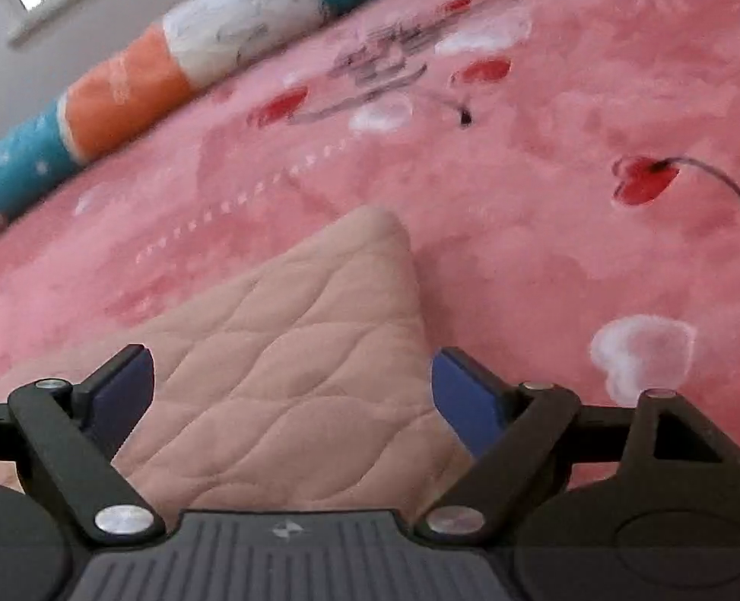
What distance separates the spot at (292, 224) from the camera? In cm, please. 44.1 cm.
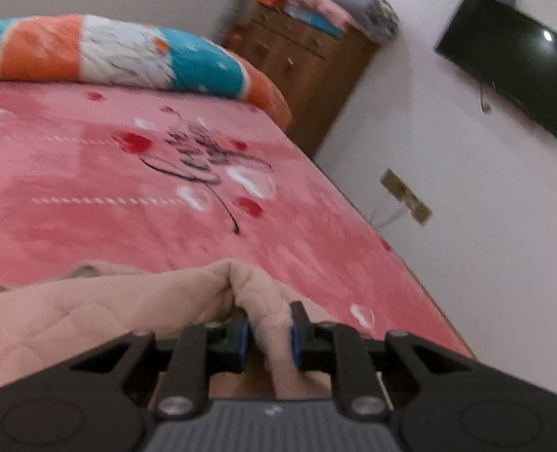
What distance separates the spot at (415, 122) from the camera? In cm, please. 136.9 cm.
